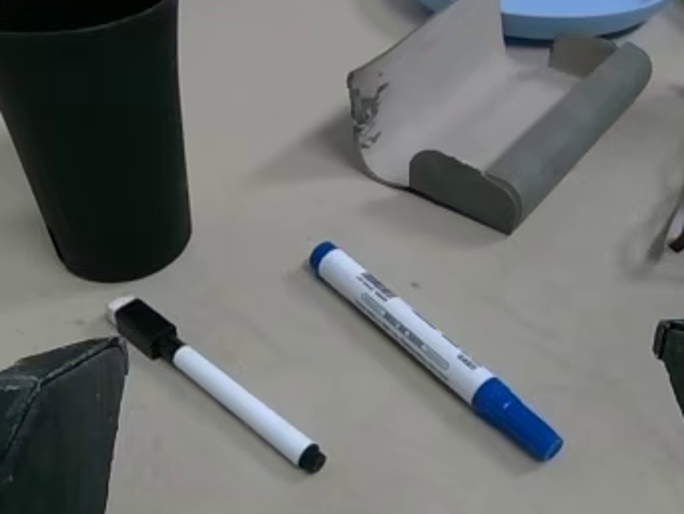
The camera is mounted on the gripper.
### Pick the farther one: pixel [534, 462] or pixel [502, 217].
Pixel [502, 217].

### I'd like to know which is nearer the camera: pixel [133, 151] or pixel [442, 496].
Pixel [442, 496].

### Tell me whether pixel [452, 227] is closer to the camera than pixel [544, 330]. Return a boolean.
False

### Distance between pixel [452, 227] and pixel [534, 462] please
121 millimetres.

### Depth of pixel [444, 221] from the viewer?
351 millimetres.

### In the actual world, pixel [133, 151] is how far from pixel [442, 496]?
160 millimetres.

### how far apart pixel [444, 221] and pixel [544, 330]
73 millimetres.

